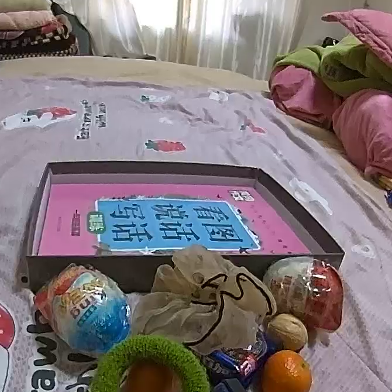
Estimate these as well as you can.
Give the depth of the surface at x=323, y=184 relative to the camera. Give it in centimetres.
63.1 centimetres or so.
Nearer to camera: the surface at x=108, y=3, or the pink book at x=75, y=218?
The pink book at x=75, y=218, I think.
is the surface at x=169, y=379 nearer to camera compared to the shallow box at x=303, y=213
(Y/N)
Y
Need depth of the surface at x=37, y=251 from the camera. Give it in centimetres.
The surface at x=37, y=251 sits about 30.1 centimetres away.
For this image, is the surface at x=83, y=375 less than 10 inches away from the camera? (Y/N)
Y
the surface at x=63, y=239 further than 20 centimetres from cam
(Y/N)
Y
